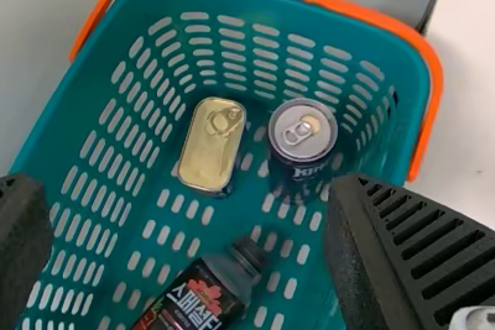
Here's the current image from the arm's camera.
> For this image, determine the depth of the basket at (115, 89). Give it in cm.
42.7 centimetres or so.
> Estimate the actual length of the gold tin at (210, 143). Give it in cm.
It's about 10.0 centimetres long.
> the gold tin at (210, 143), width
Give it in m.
My estimate is 0.056 metres.
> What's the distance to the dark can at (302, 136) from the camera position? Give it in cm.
38.4 centimetres or so.
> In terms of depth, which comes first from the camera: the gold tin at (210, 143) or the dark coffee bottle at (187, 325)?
That would be the dark coffee bottle.
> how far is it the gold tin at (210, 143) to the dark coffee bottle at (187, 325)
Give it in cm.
I get 17.8 centimetres.
